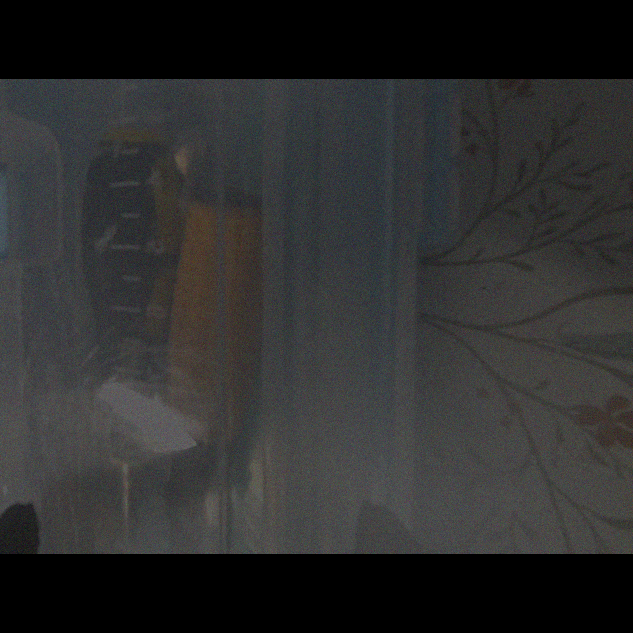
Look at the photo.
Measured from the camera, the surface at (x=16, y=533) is 0.079 m away.
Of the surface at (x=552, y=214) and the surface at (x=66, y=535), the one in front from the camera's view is the surface at (x=66, y=535).
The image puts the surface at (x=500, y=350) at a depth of 0.182 m.
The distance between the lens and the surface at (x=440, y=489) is 0.195 m.
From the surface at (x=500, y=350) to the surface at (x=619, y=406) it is 0.033 m.
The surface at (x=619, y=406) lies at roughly 0.174 m from the camera.
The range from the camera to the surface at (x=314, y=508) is 0.107 m.
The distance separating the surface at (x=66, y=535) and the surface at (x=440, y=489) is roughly 0.132 m.
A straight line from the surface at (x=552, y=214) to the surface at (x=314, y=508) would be 0.119 m long.
